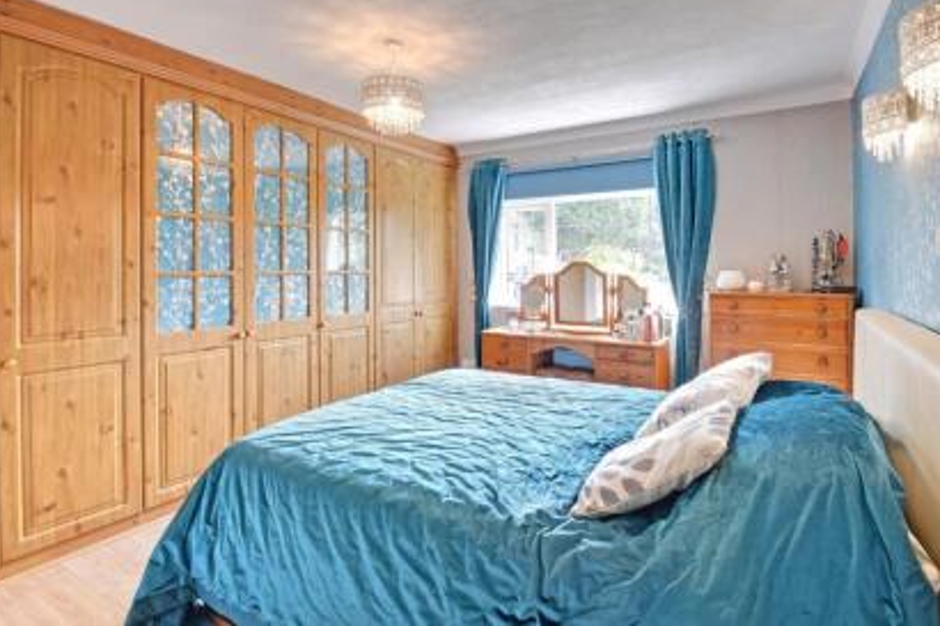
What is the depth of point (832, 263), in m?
2.618
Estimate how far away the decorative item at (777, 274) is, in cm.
282.4
